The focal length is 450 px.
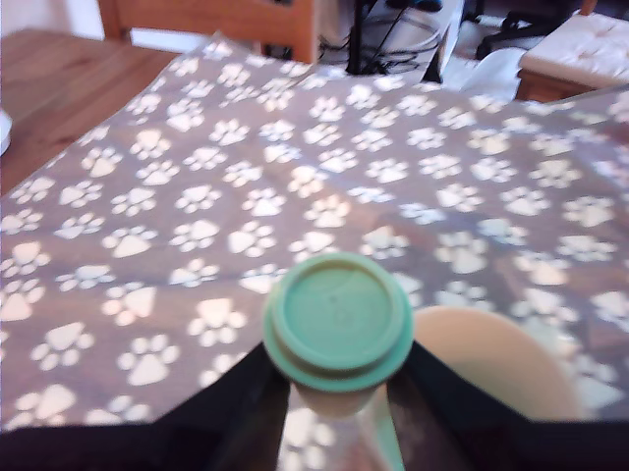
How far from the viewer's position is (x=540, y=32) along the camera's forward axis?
6.488 ft

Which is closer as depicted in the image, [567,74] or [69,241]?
[69,241]

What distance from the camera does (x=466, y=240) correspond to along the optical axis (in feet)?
1.01

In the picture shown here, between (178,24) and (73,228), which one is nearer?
(73,228)

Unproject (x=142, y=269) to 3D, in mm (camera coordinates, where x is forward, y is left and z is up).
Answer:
(305, 117, -23)

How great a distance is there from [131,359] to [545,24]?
2323 mm

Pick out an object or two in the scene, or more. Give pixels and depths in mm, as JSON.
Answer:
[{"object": "table", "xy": [59, 87], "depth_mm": 481}]

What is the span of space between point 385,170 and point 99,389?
0.26m

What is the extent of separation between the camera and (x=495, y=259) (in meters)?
0.30

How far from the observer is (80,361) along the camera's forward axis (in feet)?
0.84

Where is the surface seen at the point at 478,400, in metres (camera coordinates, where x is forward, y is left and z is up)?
(0.085, -0.031, -0.032)

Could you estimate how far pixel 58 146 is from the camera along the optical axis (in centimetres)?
40.8

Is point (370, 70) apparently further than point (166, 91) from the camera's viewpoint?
Yes

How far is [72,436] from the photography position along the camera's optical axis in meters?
0.06

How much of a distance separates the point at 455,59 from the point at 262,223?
1.82 meters

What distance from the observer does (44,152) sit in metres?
0.40

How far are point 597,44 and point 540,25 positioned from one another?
114.1 centimetres

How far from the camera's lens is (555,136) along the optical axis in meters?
0.39
